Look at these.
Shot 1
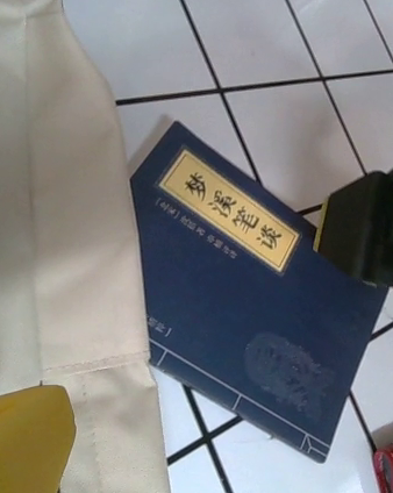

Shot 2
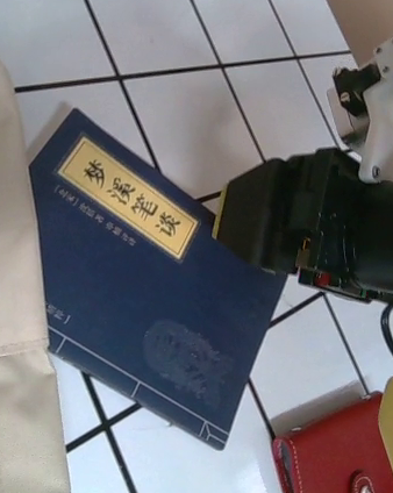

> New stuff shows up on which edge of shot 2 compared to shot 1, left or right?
Right.
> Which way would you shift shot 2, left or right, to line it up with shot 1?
Right.
